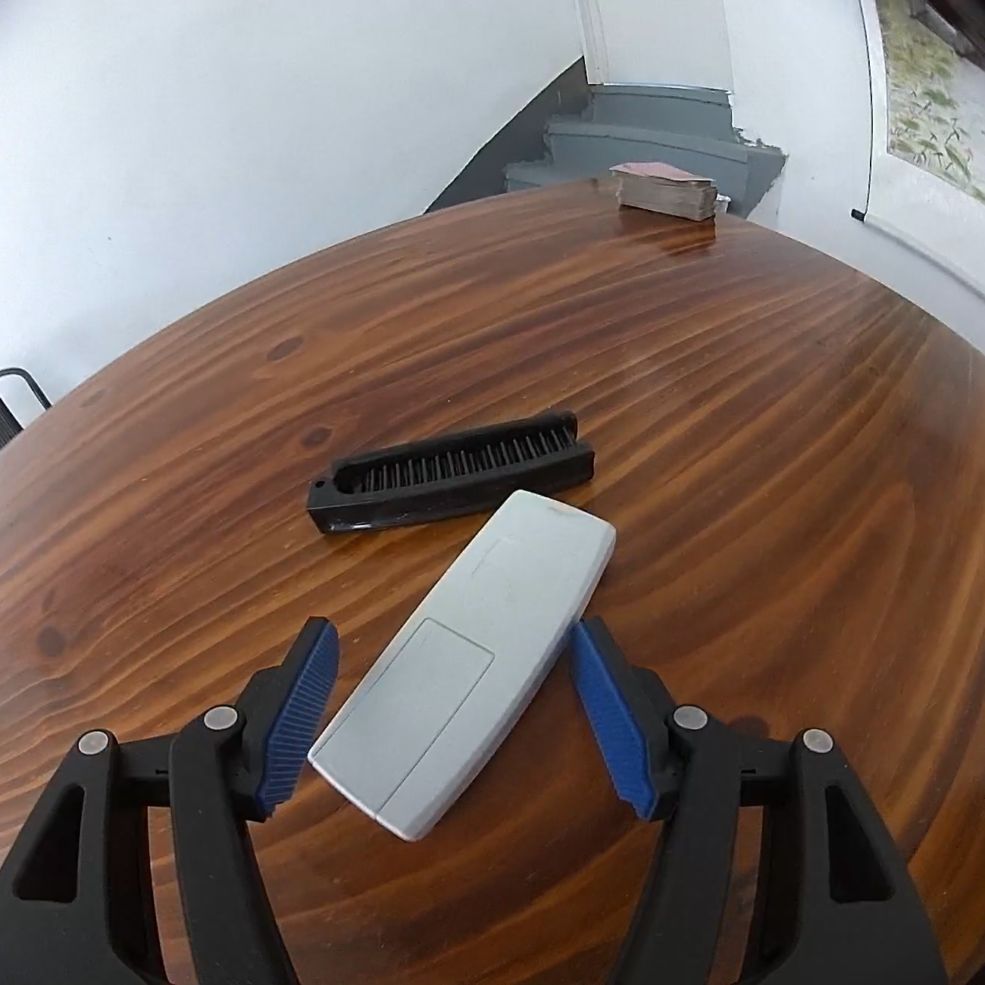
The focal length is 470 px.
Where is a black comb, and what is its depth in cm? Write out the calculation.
Location: (456, 473)
Opposite edges: (308, 507), (588, 445)
Size in pixels = √((588 - 308)² + (507 - 445)²) = 287 px
True size ≈ 10.1 cm
Depth = focal length · true size / size in pixels = 470 · 10.1 / 287 = 16.5 cm
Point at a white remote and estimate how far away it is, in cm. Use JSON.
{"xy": [448, 689], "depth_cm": 11.0}
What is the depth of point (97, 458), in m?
0.255
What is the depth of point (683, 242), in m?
0.315
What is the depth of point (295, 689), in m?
0.087
